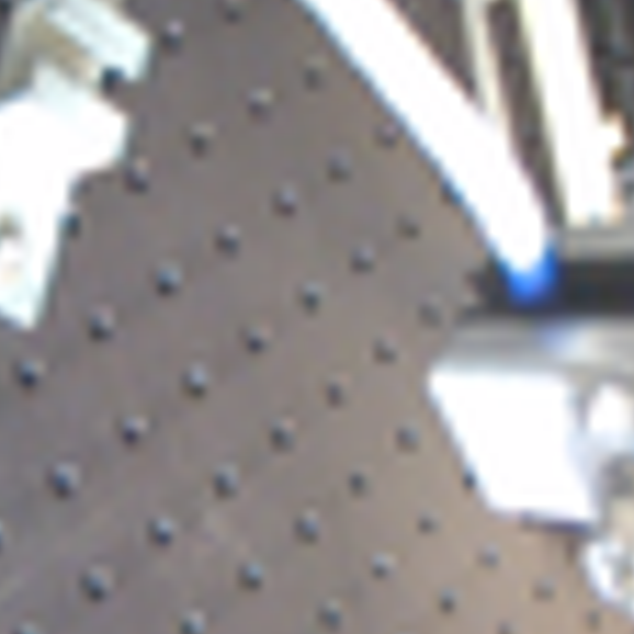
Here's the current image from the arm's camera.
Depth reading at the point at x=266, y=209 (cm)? 37.2
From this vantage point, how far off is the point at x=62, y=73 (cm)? 32.2
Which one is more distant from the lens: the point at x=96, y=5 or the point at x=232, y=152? point at x=232, y=152
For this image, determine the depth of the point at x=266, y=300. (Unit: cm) 37.1
